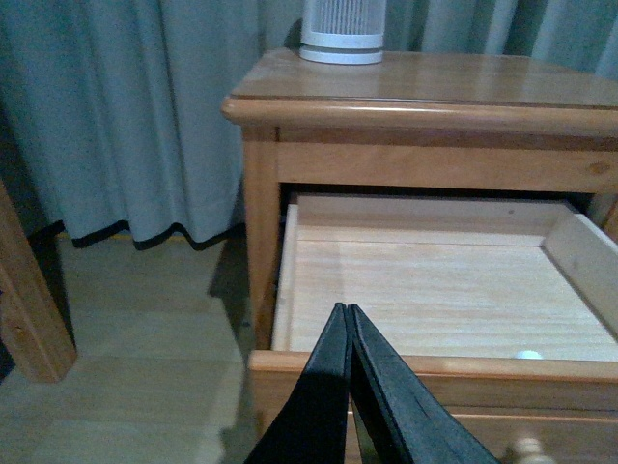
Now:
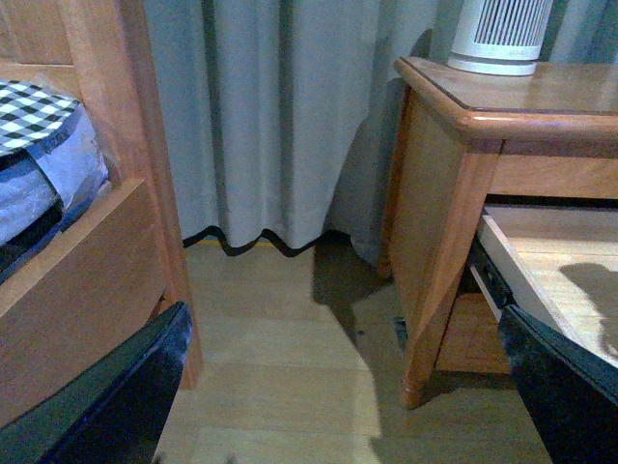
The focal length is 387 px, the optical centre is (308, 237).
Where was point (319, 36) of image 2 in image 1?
hidden
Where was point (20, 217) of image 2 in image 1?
out of view
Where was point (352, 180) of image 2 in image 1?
hidden
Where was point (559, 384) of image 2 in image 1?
on the gripper
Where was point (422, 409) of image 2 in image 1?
hidden
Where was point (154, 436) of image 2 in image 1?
on the gripper
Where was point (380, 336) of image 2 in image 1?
hidden
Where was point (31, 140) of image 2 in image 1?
out of view
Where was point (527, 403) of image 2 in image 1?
on the gripper
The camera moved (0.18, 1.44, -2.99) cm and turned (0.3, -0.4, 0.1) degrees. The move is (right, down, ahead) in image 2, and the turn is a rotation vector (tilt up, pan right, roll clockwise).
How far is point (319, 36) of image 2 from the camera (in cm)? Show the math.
Same point in image 1: hidden, so can't triangulate
Estimated depth: about 71.0 cm
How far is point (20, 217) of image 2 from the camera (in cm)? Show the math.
Same point in image 1: out of view, so can't triangulate
Estimated depth: about 29.4 cm
